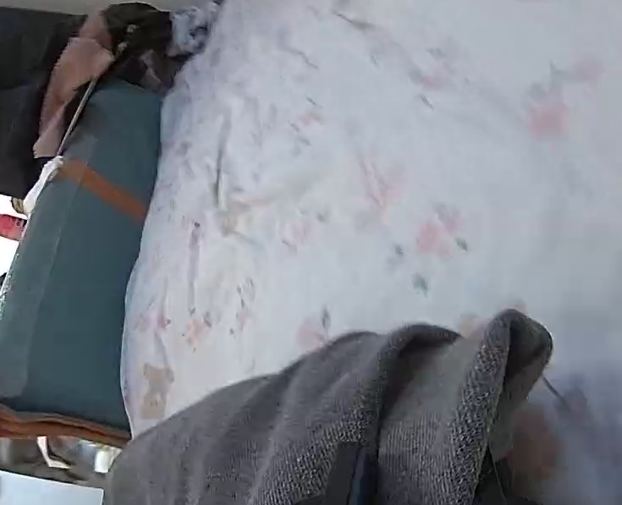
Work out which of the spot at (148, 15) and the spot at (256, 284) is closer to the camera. the spot at (256, 284)
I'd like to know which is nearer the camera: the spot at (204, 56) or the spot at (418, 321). the spot at (418, 321)
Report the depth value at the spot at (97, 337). 63.4 centimetres
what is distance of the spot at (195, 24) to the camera 116.1 centimetres
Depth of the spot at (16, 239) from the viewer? 120.5 centimetres
